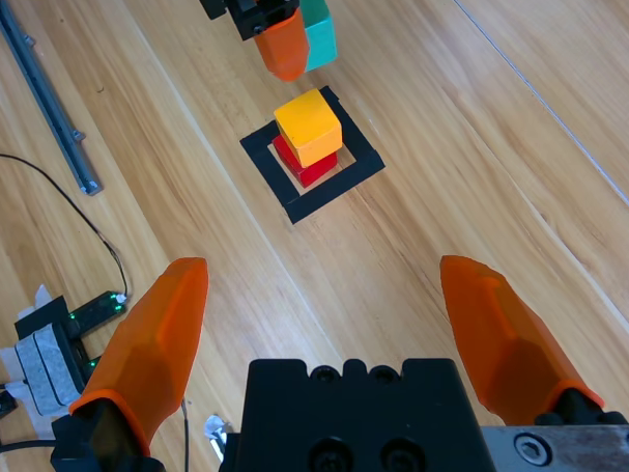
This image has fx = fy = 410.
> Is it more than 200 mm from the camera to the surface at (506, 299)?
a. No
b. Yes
a
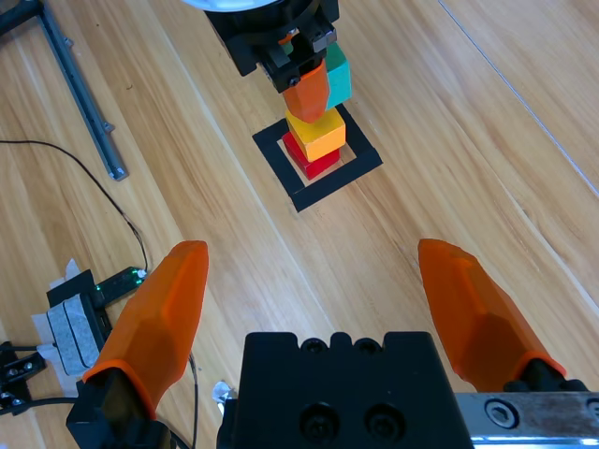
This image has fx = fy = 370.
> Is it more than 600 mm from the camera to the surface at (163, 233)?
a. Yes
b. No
b
